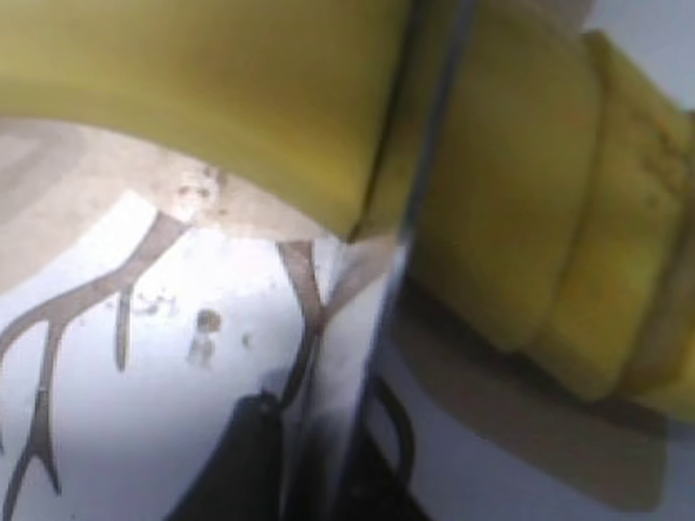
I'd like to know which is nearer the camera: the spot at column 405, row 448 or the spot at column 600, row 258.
the spot at column 600, row 258
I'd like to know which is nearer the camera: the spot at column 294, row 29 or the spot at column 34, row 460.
the spot at column 294, row 29
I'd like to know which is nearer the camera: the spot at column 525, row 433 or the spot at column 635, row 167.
the spot at column 635, row 167
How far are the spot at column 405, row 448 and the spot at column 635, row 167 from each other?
4.7 cm
